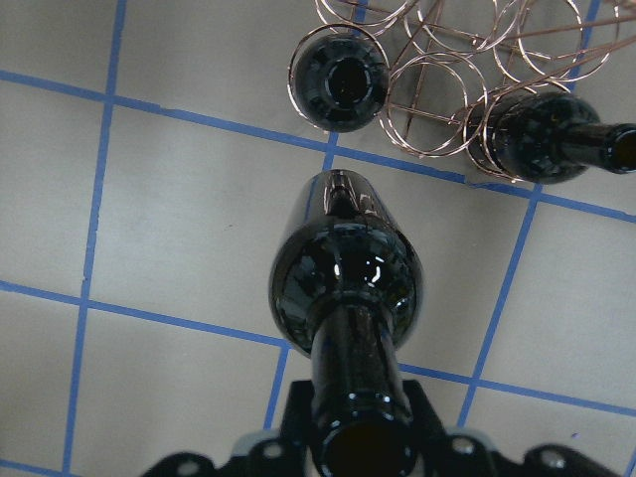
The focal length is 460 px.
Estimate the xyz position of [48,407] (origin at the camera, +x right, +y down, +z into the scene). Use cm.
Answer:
(-33.9, 21.1, 57.3)

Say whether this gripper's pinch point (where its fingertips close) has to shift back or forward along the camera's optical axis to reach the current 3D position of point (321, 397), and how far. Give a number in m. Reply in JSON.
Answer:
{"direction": "back", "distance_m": 0.032}

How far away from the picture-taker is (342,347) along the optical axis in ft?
0.479

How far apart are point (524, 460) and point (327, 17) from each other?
0.463 metres

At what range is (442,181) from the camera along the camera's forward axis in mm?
513

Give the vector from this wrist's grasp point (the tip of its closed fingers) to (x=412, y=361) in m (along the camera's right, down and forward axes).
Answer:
(0.101, 0.091, 0.401)

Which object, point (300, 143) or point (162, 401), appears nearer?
point (300, 143)

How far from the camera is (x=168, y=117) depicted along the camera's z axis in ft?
1.628

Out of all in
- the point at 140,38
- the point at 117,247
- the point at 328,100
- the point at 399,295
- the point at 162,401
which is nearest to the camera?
the point at 399,295

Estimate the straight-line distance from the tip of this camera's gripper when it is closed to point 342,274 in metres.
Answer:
0.049

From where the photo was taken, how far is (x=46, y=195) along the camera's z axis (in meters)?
0.514

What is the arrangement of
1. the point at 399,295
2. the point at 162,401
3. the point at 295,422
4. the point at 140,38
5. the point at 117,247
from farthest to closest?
the point at 162,401 > the point at 117,247 > the point at 140,38 > the point at 399,295 > the point at 295,422

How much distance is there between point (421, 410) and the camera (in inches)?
5.23

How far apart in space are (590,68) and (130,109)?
0.491m

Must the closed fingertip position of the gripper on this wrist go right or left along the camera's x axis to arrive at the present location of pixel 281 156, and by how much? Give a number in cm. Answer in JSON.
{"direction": "left", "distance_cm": 5.4}

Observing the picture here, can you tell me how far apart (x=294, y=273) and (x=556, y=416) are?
0.538m

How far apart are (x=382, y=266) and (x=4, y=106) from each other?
500 mm

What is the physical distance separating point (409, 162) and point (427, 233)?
83mm

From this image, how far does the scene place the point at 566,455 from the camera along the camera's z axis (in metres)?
0.103

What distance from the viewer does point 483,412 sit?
0.578 meters

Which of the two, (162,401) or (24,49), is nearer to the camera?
(24,49)

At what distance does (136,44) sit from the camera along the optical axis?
480 millimetres

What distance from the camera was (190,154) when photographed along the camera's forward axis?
0.505 m

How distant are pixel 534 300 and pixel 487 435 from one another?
186 millimetres

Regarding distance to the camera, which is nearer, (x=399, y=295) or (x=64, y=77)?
(x=399, y=295)

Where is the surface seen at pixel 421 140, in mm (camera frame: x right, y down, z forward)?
(111, -107, 503)

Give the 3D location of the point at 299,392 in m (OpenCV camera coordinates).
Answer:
(-0.007, 0.049, 0.147)
